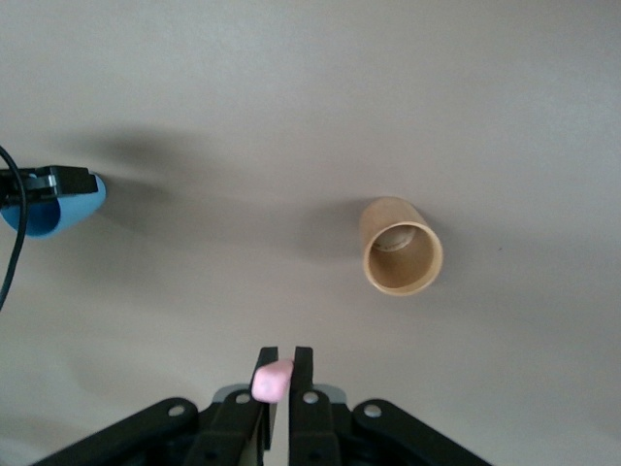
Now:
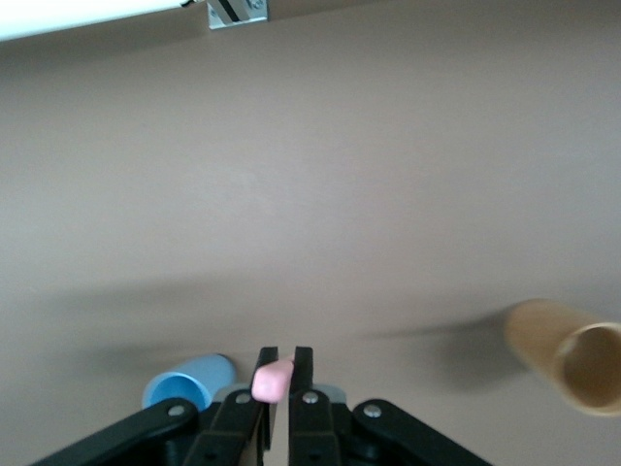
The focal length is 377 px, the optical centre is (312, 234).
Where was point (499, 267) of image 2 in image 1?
[374, 159]
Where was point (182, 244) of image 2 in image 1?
[65, 46]
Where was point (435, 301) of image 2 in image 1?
[308, 175]
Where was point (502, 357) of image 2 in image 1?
[351, 239]
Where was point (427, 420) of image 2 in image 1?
[274, 275]
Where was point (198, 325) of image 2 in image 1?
[75, 140]
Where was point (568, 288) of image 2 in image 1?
[425, 195]
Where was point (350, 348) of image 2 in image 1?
[221, 198]
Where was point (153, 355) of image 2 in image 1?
[26, 159]
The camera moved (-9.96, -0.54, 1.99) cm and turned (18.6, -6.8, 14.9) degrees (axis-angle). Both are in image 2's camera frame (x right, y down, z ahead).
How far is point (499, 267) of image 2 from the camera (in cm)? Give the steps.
Match in image 1: (374, 159)
Lens distortion: small
With the camera's turn undone = (374, 159) rotated by (-18.6, 6.8, -14.9) degrees = (414, 262)
Disparity in x = 414 - 499 = -85 px
Pixels from centre = 414 - 312 = 102 px
Depth = (focal length * move right - pixels from centre * move ahead) / disparity = (377 * (-9.96) - 102 * 1.99) / (-85) = (-3754.92 - 202.98) / (-85) = -3957.9 / (-85) = 46.6 cm
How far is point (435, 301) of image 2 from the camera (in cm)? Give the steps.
Match in image 1: (308, 175)
Lens distortion: small
With the camera's turn undone = (308, 175) rotated by (-18.6, 6.8, -14.9) degrees = (354, 294)
Disparity in x = 354 - 435 = -81 px
Pixels from centre = 354 - 312 = 42 px
Depth = (focal length * move right - pixels from centre * move ahead) / disparity = (377 * (-9.96) - 42 * 1.99) / (-81) = (-3754.92 - 83.58) / (-81) = -3838.5 / (-81) = 47.4 cm
